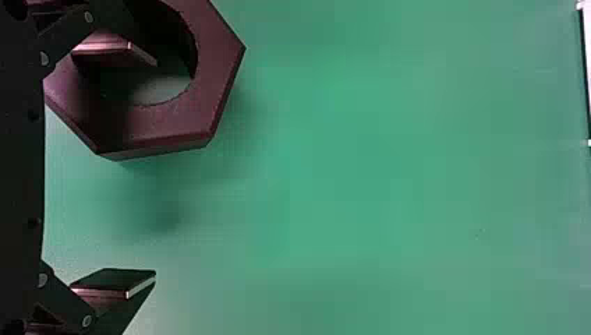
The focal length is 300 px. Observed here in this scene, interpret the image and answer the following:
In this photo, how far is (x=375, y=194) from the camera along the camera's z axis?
0.873ft

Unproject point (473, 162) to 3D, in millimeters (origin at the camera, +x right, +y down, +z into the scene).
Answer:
(175, -8, 297)

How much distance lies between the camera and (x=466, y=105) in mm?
298

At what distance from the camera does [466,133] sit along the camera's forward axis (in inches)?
11.66

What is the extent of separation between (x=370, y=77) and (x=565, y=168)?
0.838ft

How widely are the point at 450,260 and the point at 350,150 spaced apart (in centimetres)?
14.4

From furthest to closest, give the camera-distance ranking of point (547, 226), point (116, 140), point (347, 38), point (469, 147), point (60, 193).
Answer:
point (547, 226), point (469, 147), point (347, 38), point (60, 193), point (116, 140)

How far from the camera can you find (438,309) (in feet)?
0.903

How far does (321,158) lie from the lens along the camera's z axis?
255 millimetres

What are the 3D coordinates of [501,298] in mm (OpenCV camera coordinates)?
(204, 127, 297)

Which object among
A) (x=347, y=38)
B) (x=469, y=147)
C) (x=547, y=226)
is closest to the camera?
(x=347, y=38)

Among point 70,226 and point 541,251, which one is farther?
point 541,251

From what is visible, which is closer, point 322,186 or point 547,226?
point 322,186

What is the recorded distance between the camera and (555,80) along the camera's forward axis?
0.335 meters

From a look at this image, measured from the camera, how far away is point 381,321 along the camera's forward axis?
10.22 inches

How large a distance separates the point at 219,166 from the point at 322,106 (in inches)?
3.93

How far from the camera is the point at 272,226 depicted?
0.241 m

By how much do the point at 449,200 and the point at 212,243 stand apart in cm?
22.0

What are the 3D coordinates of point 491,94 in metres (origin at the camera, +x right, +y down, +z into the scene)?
(0.201, -0.079, 0.308)

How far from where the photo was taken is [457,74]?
297 mm

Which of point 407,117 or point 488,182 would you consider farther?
point 488,182

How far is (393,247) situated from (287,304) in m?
0.105
